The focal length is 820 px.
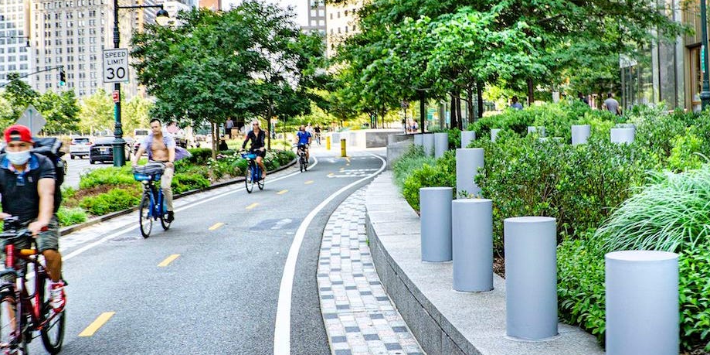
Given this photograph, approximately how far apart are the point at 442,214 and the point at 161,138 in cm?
858

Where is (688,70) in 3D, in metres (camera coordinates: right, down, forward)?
(14.53, -4.65, 36.95)

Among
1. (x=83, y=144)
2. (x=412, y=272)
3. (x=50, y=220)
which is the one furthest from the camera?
(x=83, y=144)

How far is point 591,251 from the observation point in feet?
20.2

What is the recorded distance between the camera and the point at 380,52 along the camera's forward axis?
26892 mm

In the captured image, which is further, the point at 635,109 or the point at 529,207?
the point at 635,109

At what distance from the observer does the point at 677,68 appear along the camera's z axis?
124ft

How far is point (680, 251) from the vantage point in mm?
5419

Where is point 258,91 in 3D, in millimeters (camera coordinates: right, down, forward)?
(-4374, -3881, 37091)

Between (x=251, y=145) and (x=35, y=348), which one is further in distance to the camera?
(x=251, y=145)

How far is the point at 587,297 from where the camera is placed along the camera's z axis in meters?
5.43

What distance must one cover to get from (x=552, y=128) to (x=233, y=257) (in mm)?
5672

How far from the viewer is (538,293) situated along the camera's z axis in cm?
517

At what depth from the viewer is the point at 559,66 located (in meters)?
23.5

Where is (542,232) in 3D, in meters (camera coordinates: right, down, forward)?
(1.14, 0.34, 5.11)

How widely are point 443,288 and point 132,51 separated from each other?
38.5 m

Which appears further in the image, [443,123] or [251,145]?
[443,123]

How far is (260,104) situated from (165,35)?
7755 mm

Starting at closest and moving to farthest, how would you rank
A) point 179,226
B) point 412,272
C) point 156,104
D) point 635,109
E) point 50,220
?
point 50,220 → point 412,272 → point 179,226 → point 635,109 → point 156,104

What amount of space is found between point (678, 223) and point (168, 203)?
11281 mm

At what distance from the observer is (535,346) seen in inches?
197

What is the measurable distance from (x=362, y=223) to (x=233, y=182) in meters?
14.0

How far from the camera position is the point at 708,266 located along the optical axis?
193 inches
